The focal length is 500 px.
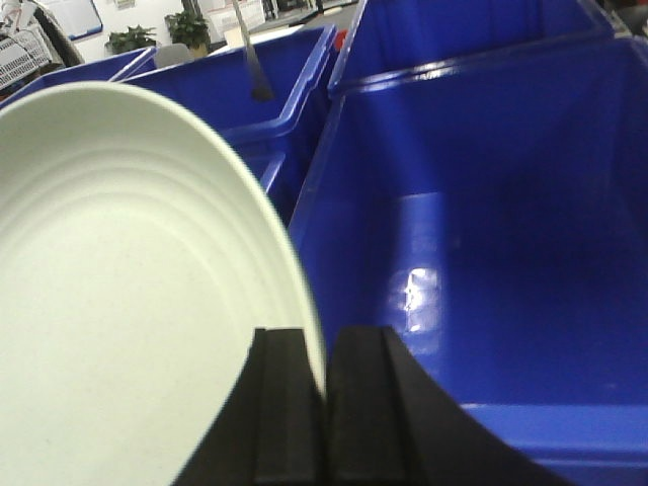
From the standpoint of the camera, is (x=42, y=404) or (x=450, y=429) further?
(x=42, y=404)

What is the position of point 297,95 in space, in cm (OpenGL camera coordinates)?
(-3.2, 15.9, -60.8)

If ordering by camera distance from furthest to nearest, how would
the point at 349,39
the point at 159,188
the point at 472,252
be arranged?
the point at 349,39
the point at 472,252
the point at 159,188

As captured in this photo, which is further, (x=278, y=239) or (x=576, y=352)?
(x=576, y=352)

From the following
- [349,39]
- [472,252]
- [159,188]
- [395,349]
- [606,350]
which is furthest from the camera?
[349,39]

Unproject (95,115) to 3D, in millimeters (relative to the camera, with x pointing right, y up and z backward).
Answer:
(-75, 37, -166)

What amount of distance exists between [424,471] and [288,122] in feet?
1.693

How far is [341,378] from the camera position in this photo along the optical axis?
96mm

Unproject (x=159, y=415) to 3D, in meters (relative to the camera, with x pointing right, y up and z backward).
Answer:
(-0.055, -0.063, -0.168)

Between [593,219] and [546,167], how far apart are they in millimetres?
90

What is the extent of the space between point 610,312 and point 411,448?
1.522 ft

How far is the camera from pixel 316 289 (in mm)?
436

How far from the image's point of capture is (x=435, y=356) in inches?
18.72

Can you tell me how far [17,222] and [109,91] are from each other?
0.230 ft

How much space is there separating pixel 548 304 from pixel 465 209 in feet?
0.627

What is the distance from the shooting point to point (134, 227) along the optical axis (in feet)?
0.575

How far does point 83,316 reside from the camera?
0.183 meters

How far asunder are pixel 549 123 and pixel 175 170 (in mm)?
548

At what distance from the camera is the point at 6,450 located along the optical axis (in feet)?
0.587

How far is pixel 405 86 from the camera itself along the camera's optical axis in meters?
0.622

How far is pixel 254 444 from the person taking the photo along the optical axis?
3.08 inches

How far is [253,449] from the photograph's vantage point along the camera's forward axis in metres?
0.077
